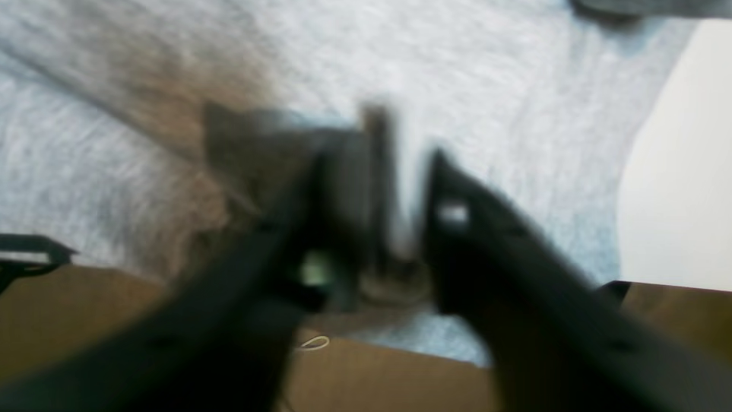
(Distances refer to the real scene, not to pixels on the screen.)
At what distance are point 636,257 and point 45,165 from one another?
0.802 feet

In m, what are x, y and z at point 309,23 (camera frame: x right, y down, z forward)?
(-0.018, -0.060, 0.137)

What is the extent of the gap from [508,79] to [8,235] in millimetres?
185

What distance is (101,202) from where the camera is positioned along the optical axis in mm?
156

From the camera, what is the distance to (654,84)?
154 mm

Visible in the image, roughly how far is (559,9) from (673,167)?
9.6cm

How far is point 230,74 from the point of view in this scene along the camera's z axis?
142 millimetres

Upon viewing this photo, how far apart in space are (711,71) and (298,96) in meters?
0.160

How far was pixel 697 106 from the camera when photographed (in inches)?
6.31

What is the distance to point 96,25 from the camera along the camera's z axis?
133mm

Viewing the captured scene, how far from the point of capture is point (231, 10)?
5.29 inches

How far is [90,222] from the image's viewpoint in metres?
0.159

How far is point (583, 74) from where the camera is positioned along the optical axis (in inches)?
5.39

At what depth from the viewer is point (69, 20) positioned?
0.132m

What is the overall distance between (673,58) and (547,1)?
67 mm

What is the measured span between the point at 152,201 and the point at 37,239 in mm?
45

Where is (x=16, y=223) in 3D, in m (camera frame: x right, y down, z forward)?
(-0.126, 0.006, 0.156)

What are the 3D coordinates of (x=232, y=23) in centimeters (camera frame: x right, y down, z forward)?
(-4.3, -5.9, 13.6)
